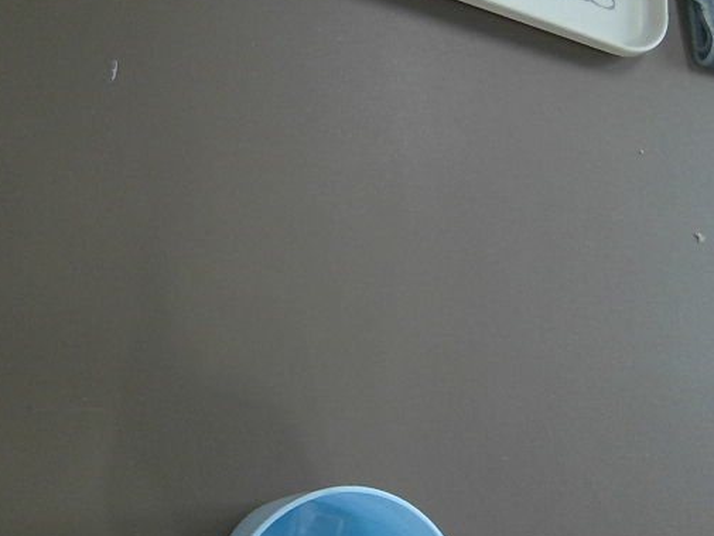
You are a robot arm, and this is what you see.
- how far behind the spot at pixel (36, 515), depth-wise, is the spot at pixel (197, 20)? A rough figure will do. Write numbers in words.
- Three inches.
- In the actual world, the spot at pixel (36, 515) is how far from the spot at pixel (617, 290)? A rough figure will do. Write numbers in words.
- Eleven inches.
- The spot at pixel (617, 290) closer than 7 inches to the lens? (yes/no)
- No.
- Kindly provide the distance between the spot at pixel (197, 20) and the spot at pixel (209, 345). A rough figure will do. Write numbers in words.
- Six inches.
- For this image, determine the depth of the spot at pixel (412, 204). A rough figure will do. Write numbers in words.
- Thirteen inches.
